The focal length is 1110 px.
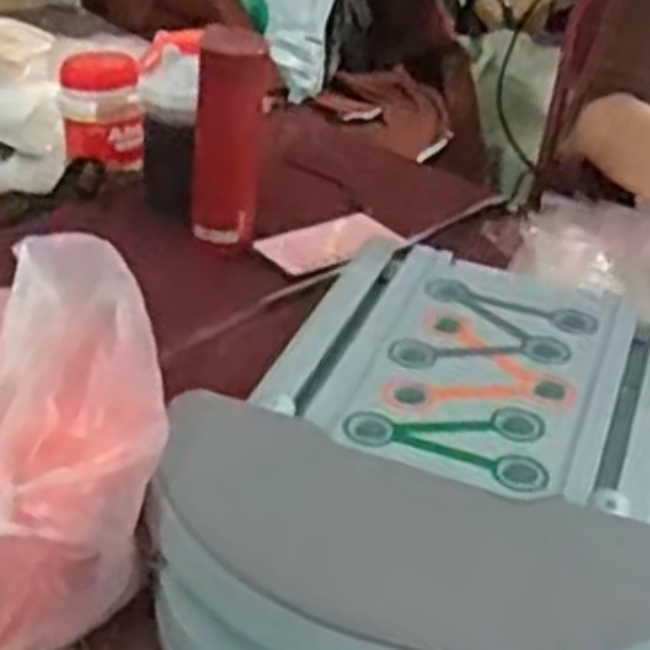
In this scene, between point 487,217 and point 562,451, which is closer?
point 562,451

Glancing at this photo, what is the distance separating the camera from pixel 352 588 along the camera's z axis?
2.158ft

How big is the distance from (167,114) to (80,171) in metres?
0.134

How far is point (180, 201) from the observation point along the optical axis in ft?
3.663

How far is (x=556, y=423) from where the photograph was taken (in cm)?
79.9

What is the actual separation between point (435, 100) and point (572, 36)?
2.293 ft

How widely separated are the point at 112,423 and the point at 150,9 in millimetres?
1488

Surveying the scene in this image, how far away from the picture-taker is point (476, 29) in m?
2.454

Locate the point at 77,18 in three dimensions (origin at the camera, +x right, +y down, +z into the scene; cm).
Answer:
(-38.5, -47.7, 169.5)

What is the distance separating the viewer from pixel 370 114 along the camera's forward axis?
1910 millimetres

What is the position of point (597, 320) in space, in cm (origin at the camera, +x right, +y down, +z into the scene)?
(21.9, -0.4, 91.5)

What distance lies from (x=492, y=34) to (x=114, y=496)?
2.123 metres

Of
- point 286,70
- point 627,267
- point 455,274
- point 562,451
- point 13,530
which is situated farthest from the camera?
point 286,70

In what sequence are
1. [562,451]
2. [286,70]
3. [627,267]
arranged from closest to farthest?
1. [562,451]
2. [627,267]
3. [286,70]

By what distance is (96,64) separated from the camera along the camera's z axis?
3.699ft

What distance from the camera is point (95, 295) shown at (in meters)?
0.631

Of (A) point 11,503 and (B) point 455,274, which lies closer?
(A) point 11,503

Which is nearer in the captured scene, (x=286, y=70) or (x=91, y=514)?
(x=91, y=514)

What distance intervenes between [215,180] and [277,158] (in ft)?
0.778

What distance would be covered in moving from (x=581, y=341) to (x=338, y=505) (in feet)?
1.007

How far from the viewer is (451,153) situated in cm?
206.5

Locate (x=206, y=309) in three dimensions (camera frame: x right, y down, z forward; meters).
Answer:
(-0.122, -0.016, 1.135)

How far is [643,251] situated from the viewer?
107.6 centimetres
